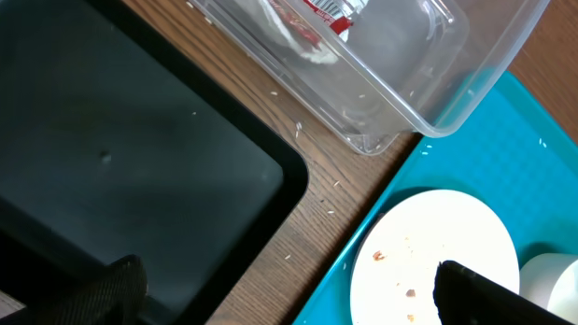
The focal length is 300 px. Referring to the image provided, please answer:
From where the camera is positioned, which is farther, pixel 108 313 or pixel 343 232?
pixel 343 232

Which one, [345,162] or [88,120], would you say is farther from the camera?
[345,162]

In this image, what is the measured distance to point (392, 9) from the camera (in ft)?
0.993

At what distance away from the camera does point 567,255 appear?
0.305 m

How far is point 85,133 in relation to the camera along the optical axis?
0.231 m

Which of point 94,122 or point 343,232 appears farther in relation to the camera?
point 343,232

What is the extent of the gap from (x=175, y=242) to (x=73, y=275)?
7.5 cm

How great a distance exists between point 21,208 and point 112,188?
6.1 cm

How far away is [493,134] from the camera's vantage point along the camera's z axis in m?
0.330

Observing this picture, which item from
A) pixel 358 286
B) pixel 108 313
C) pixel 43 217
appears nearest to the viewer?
pixel 108 313

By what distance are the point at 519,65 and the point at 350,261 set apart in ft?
0.984

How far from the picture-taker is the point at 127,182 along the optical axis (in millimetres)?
238

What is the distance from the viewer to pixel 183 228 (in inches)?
9.73

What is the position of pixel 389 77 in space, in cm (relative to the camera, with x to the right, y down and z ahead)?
(10.0, -8.3, 29.8)

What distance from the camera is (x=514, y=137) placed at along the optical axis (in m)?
0.337

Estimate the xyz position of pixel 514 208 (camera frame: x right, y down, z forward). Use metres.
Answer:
(0.254, 0.052, 0.335)

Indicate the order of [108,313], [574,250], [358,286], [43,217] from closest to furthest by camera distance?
1. [108,313]
2. [43,217]
3. [358,286]
4. [574,250]

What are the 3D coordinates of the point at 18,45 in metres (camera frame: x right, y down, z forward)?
(-0.198, -0.086, 0.222)

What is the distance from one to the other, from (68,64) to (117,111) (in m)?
0.048

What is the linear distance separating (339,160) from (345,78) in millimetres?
74

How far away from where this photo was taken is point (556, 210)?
35.0cm

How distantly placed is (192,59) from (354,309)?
26.0 cm

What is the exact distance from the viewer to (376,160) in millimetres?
295
